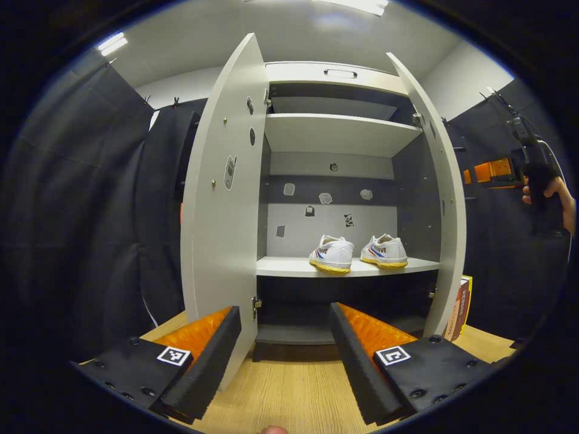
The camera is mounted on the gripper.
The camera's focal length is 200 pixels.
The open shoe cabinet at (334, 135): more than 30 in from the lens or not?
No.
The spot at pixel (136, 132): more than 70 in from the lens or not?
No.
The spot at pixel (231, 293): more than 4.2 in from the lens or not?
Yes.
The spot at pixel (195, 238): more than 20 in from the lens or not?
No.
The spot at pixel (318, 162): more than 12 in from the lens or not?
Yes.
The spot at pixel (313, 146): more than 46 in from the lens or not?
No.
